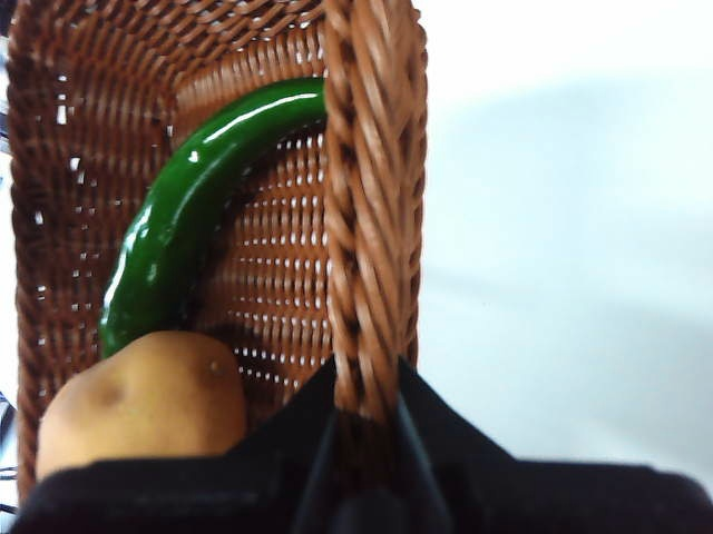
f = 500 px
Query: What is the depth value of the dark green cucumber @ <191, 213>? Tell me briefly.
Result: 0.188 m, roughly.
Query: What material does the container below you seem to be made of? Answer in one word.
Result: Wicker
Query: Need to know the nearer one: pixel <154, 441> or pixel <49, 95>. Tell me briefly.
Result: Pixel <154, 441>, it seems.
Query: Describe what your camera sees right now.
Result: A brown woven basket holding a curved, shiny green vegetable and a tan potato-like item sits on a white surface, with dark gripper jaws around the basket's rim or handle.
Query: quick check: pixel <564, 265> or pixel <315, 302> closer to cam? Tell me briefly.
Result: Pixel <315, 302> is the nearer one.
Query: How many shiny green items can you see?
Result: There is one shiny green item.
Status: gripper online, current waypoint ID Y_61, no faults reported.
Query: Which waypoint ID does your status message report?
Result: The reported waypoint ID is Y_61.
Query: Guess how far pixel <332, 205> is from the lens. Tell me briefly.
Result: It's about 0.105 m away.
